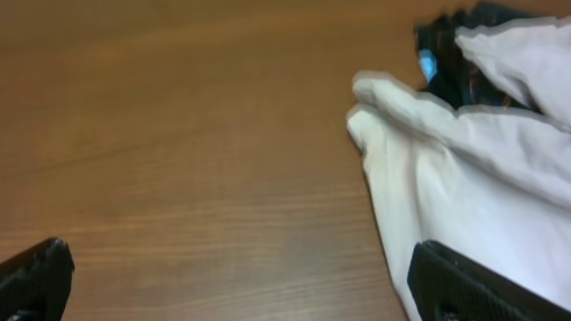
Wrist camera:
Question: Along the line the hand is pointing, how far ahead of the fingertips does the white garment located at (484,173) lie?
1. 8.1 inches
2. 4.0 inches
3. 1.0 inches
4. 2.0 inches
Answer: 1

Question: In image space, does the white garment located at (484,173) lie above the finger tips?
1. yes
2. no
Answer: 1

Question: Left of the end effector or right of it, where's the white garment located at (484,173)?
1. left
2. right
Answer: 2

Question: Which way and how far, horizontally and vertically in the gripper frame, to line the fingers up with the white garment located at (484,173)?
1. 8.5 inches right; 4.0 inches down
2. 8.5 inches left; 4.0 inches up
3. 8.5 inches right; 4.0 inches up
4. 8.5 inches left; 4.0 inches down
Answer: 1

